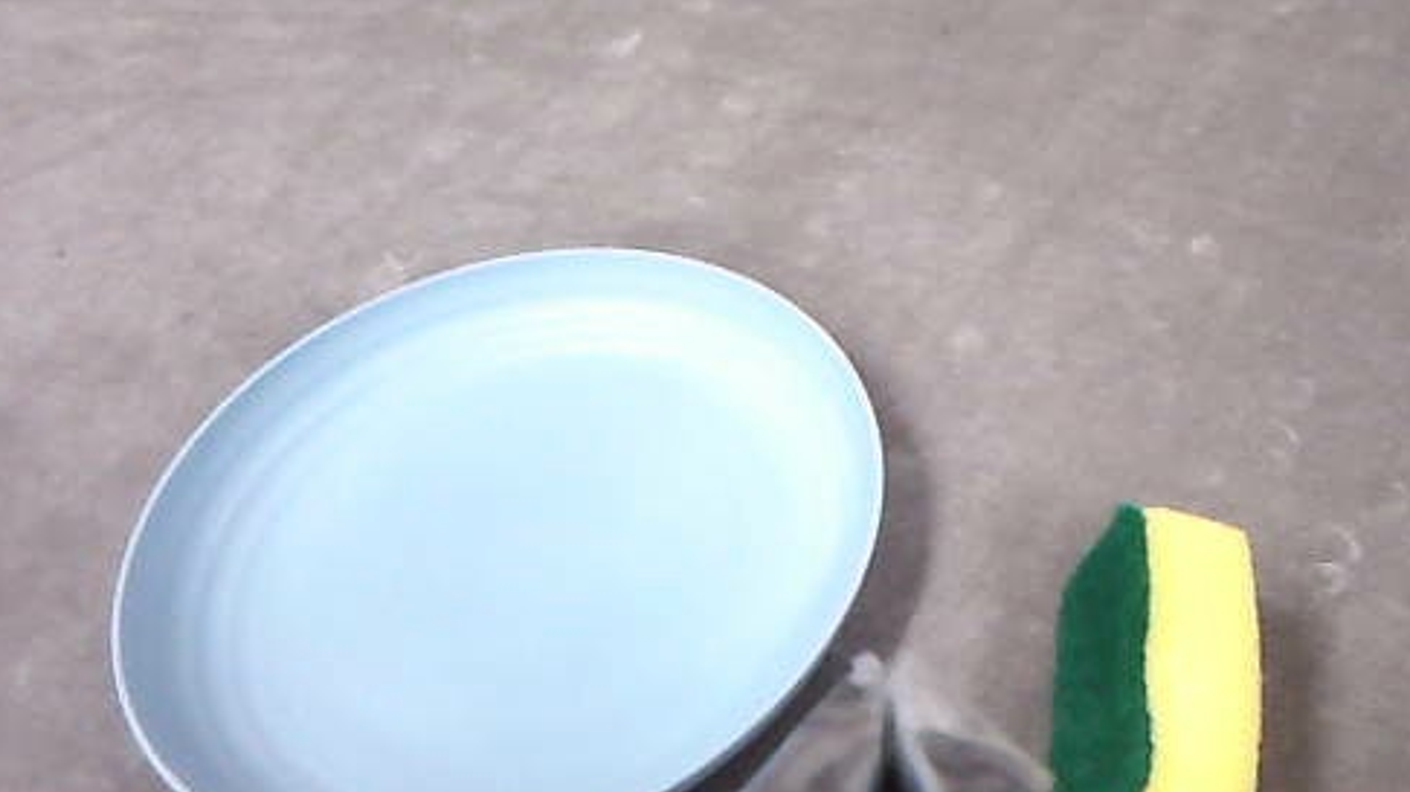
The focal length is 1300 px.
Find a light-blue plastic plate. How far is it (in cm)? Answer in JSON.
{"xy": [523, 538], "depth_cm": 35.9}
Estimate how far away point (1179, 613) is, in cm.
26.2
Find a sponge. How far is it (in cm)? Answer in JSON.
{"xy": [1153, 749], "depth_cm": 24.6}
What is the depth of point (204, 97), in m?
0.525
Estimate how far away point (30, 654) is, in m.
0.356
